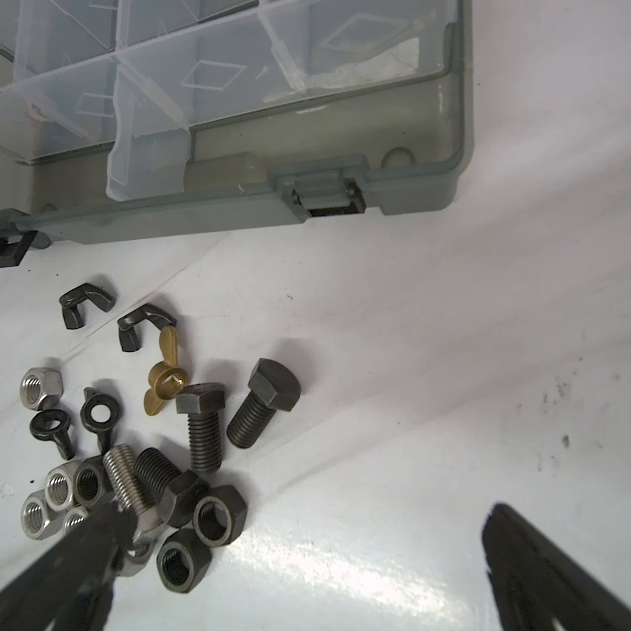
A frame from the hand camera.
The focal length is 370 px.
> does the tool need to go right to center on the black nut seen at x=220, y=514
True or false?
false
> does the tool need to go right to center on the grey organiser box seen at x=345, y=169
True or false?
true
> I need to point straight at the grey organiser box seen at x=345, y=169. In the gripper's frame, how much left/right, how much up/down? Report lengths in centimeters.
Move the gripper 1.8 cm right and 7.1 cm up.
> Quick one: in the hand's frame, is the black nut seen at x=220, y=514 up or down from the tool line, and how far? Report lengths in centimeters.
For the arm to point straight at the black nut seen at x=220, y=514, its up/down shift in gripper coordinates is 8.6 cm down.
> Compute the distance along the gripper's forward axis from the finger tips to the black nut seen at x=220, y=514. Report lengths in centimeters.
6.7 cm forward.
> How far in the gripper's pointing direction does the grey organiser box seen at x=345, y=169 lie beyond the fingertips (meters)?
Looks like 0.082 m.
